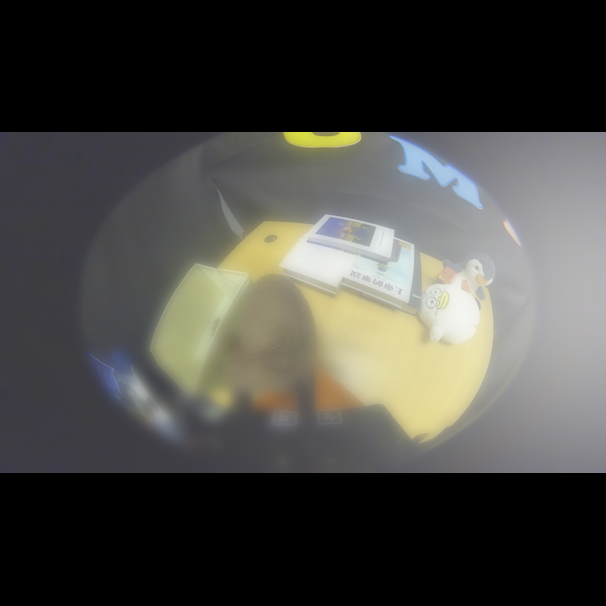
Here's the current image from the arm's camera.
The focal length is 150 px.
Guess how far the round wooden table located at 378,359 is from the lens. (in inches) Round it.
12 inches
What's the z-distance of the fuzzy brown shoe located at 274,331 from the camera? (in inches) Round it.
4 inches
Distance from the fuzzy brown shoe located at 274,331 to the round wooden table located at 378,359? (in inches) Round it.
12 inches
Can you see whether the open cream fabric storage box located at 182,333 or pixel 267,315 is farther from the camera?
the open cream fabric storage box located at 182,333
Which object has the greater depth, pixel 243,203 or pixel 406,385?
pixel 243,203
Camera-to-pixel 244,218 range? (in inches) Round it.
29 inches
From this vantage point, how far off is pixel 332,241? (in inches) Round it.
15 inches
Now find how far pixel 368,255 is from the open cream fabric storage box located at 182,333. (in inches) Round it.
22 inches
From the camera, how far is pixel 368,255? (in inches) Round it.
14 inches
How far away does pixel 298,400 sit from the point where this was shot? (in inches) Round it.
3 inches
